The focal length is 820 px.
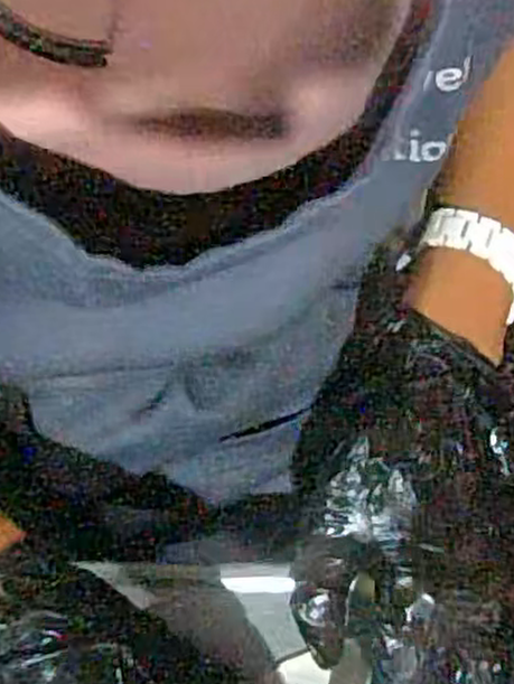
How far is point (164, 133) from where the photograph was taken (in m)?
0.215

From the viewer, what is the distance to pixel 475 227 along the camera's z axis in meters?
0.301

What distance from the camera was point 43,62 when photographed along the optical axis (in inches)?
7.76

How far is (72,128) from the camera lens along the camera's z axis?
0.688ft

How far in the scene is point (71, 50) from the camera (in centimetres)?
19.6

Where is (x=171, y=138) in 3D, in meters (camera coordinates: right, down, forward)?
(-0.021, -0.050, 0.217)

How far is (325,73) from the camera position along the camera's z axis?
21.3 centimetres

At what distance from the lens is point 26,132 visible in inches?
8.26

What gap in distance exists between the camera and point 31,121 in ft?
0.679

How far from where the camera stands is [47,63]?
19.7 cm
